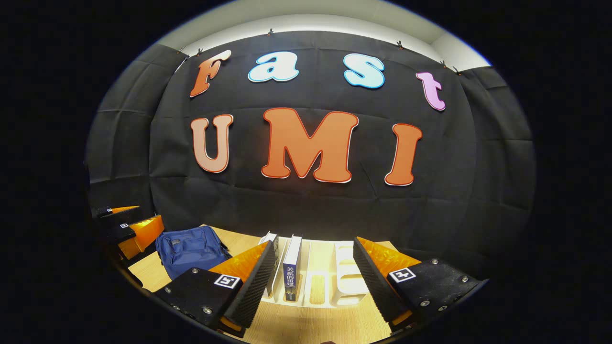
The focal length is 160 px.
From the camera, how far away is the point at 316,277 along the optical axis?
0.45 meters

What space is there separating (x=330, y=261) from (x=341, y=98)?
0.72 metres

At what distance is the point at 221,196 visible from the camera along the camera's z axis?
2.183 ft

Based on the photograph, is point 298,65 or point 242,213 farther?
point 242,213

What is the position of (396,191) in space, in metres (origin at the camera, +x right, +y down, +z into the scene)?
(0.412, 0.080, 0.624)

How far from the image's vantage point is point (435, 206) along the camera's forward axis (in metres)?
0.64

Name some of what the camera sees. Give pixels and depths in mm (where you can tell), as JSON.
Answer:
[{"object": "paler book", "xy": [275, 241]}, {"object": "white bookshelf", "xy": [347, 281], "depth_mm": 311}, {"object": "dark-spined book", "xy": [291, 272], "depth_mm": 279}, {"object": "schoolbag", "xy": [189, 248], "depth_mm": 369}]

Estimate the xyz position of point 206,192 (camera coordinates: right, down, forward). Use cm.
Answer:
(-49.0, 9.3, 63.3)

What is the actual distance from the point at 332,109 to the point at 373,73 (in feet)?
1.09

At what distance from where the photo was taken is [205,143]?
1.956ft

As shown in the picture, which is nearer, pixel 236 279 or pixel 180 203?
pixel 236 279

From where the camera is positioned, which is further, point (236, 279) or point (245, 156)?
point (245, 156)

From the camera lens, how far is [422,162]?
23.15 inches

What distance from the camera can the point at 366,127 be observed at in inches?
22.03

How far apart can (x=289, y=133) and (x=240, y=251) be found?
61.0 centimetres

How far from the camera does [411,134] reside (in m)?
0.56

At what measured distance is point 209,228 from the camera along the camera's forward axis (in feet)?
1.73

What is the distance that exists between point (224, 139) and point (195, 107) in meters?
0.30
